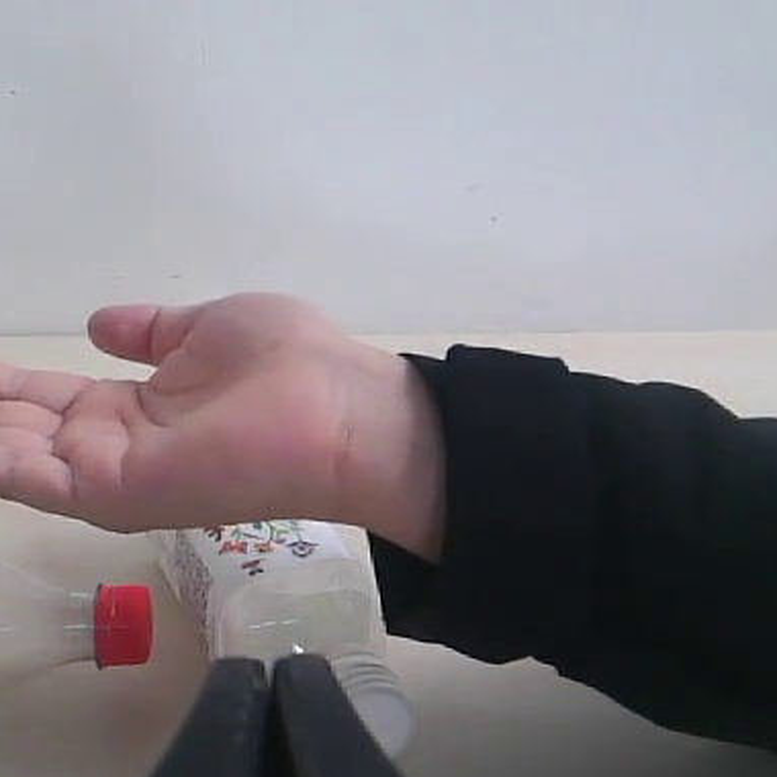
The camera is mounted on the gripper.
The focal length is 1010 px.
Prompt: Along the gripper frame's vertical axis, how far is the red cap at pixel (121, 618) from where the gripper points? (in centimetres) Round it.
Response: Down by 11 centimetres

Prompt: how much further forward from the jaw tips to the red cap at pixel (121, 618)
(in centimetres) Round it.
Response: 22 centimetres

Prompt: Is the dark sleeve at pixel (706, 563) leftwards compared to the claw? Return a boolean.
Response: False

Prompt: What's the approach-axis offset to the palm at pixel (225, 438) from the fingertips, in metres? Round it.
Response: 0.14 metres

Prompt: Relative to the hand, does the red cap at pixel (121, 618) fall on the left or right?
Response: Left

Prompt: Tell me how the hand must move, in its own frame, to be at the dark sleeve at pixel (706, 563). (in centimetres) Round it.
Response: Right by 11 centimetres, down by 4 centimetres, forward by 12 centimetres

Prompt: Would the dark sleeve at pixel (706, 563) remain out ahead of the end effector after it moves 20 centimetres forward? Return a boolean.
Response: False

